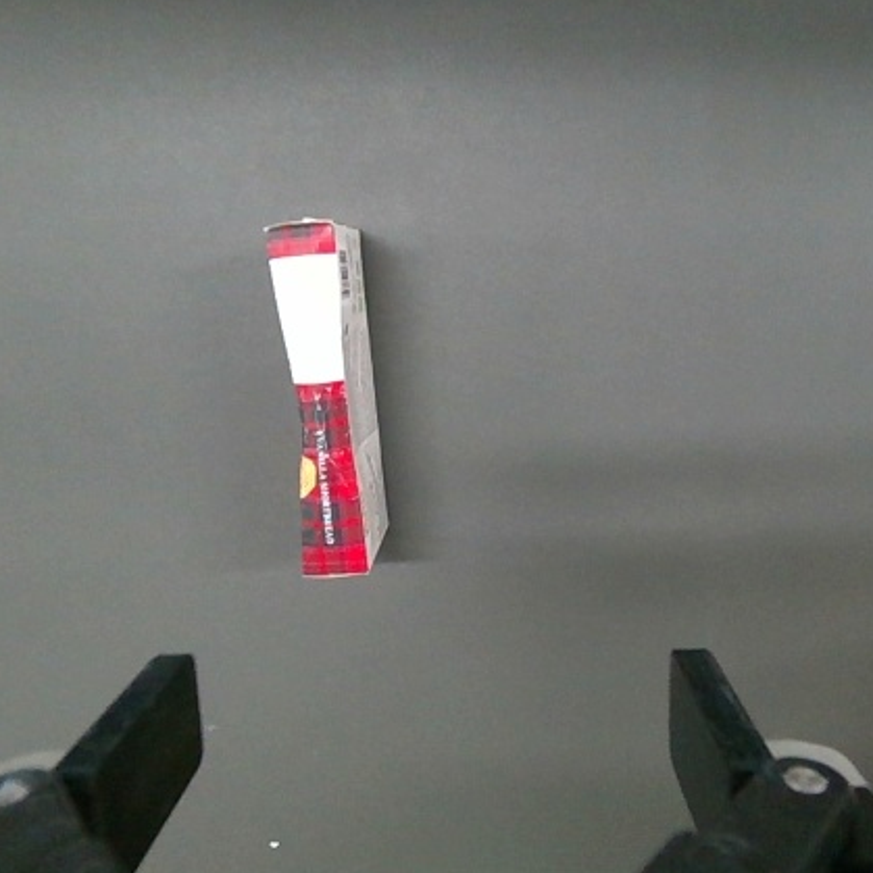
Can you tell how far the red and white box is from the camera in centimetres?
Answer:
~43.8 centimeters
